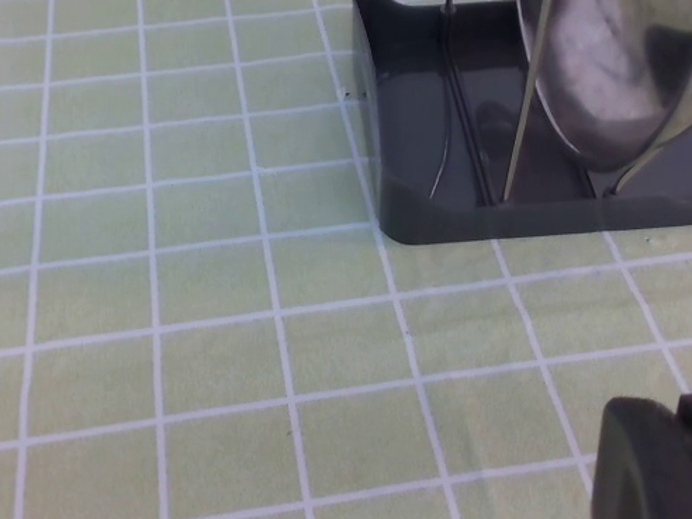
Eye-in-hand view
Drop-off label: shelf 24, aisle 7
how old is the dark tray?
Can't tell its age from a photo.
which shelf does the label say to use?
The label says shelf 24.
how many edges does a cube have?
A cube has 12 edges.
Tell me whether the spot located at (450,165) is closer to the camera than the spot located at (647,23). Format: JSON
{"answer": false}
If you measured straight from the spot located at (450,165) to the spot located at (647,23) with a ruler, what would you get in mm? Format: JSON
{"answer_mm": 132}
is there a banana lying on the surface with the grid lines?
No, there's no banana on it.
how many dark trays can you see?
Just one
